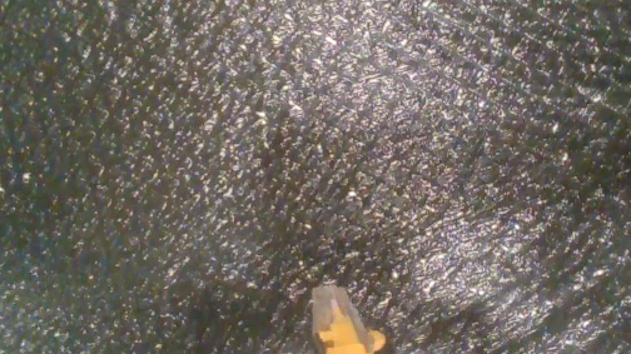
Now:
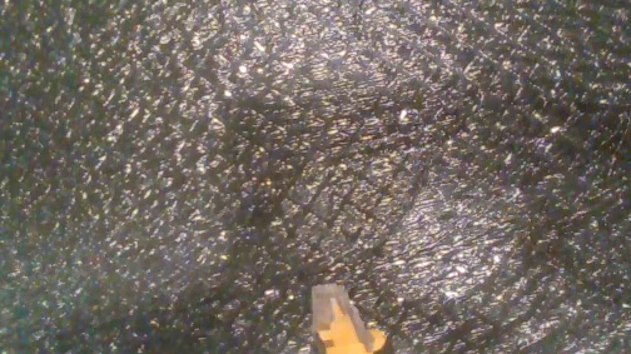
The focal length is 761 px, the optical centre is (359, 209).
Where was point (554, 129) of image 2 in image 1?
[594, 99]
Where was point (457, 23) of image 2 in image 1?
[504, 10]
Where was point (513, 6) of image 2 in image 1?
out of view
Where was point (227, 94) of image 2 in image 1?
[304, 83]
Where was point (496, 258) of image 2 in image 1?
[548, 215]
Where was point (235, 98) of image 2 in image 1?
[312, 86]
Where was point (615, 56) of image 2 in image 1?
out of view
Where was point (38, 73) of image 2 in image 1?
[142, 73]
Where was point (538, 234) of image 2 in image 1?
[586, 192]
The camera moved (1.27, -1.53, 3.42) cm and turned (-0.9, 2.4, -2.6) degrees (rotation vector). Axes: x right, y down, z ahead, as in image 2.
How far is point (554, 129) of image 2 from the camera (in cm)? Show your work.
In image 1: (594, 99)
Lens distortion: small
Corrected for the turn = (594, 99) rotated by (0.9, -2.4, 2.6) degrees = (565, 98)
Shift in y = 98 − 129 = -31 px
Pixels from centre = 98 − 209 = -111 px
Depth = (focal length × move down − pixels from centre × move ahead) ÷ shift = (761 × (-1.53) − (-111) × 3.42) ÷ (-31) = (-1164.33 − (-379.62)) ÷ (-31) = -784.71 ÷ (-31) = 25.3 cm
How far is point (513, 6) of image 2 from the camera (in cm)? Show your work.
In image 1: out of view, so can't triangulate
Depth by eye ≈ 24.7 cm
